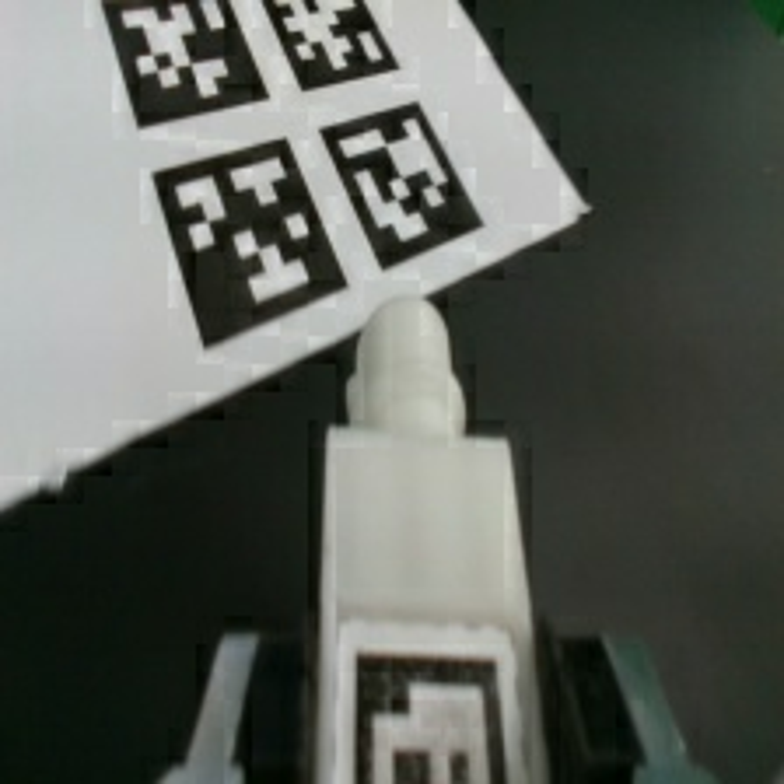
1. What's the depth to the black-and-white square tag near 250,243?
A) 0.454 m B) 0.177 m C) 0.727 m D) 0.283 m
B
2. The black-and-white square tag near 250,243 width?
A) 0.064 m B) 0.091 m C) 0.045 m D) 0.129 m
C
